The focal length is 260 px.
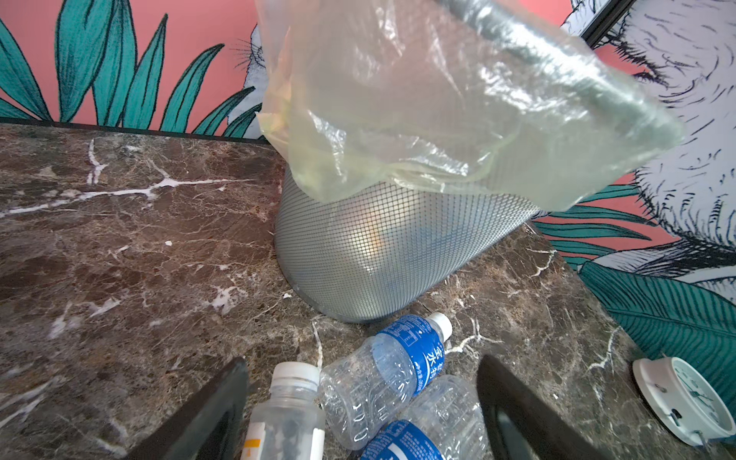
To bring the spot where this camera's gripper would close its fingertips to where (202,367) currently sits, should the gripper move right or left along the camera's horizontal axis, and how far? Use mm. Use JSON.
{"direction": "left", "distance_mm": 139}

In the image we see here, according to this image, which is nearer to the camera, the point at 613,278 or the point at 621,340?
the point at 621,340

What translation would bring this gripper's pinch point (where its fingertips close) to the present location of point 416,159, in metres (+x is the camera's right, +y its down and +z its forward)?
(0.027, -0.079, 0.029)

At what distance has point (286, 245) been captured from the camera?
27.7cm

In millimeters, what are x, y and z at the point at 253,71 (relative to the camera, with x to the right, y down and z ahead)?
(-161, -211, 387)

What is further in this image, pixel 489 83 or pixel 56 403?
pixel 56 403

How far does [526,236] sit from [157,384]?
68.9 centimetres

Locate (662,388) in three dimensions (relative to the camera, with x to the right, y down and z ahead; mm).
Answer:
(484, 251, 414)

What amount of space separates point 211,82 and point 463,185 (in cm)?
40.0

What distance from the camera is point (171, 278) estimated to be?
0.854ft

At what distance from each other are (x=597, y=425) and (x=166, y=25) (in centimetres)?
74.8

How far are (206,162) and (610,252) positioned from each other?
0.84 metres

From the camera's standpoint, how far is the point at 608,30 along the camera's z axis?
57.4 cm

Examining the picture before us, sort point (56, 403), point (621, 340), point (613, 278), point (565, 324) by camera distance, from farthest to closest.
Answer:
point (613, 278)
point (621, 340)
point (565, 324)
point (56, 403)

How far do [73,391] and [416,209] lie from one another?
27.8 cm

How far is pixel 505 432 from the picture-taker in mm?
80

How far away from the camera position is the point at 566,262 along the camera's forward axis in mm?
606

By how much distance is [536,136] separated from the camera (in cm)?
10.8

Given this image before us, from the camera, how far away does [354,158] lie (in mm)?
131

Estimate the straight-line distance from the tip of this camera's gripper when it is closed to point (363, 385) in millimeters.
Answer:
143

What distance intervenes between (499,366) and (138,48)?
1.511ft

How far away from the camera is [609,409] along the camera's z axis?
385 millimetres

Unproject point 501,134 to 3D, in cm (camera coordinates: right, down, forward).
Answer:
(5.8, -3.4, 10.7)

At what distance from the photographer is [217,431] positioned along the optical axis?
0.257 feet

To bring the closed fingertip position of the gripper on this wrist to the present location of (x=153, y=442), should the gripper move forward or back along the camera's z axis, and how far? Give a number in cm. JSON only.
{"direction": "back", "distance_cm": 3.5}

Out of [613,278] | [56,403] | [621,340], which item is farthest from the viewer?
[613,278]

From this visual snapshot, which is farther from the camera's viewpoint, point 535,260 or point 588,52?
point 535,260
